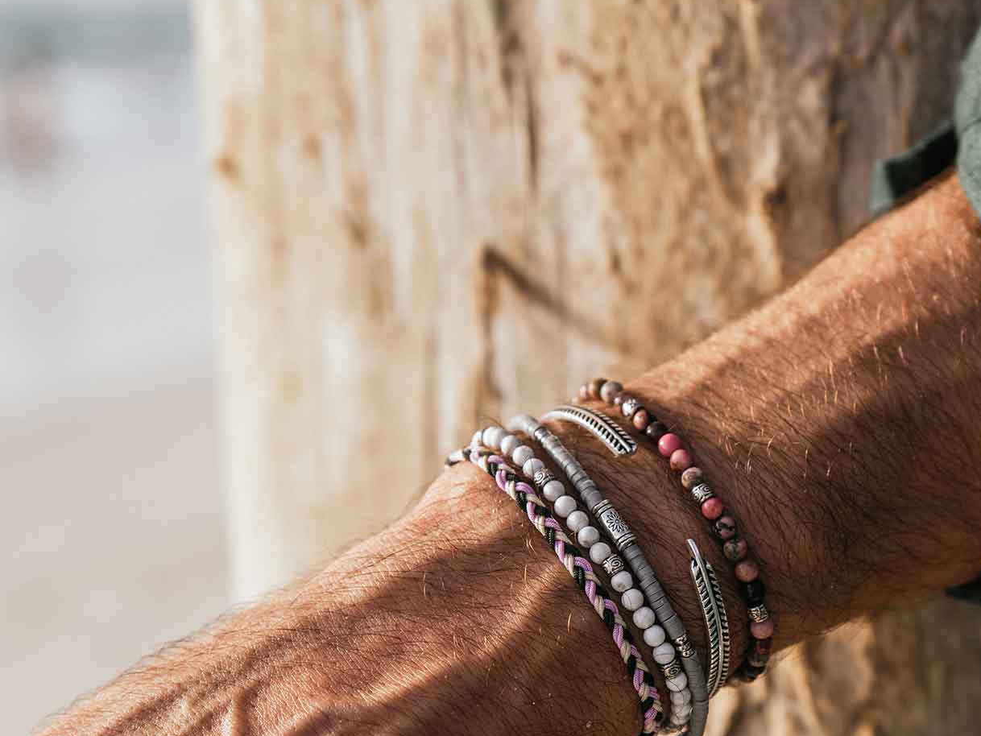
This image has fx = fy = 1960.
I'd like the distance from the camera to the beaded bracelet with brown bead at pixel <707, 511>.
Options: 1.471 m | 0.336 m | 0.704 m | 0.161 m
0.336 m

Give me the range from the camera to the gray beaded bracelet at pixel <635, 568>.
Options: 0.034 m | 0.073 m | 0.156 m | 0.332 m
0.332 m

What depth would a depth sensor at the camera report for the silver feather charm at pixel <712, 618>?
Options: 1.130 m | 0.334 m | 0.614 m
0.334 m

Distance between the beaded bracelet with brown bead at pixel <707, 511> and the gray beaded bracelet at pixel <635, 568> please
0.016 m.

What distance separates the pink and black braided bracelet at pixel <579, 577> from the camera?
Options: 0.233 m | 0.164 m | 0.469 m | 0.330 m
0.330 m

